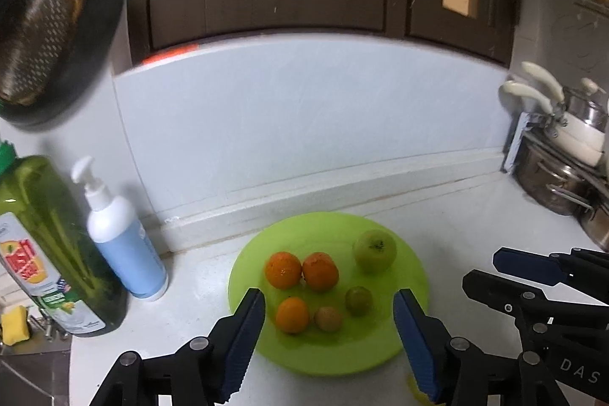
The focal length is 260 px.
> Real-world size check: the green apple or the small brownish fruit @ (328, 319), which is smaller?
The small brownish fruit
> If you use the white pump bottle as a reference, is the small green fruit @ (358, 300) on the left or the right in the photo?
Right
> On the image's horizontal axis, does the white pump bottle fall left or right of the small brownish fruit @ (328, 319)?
Left
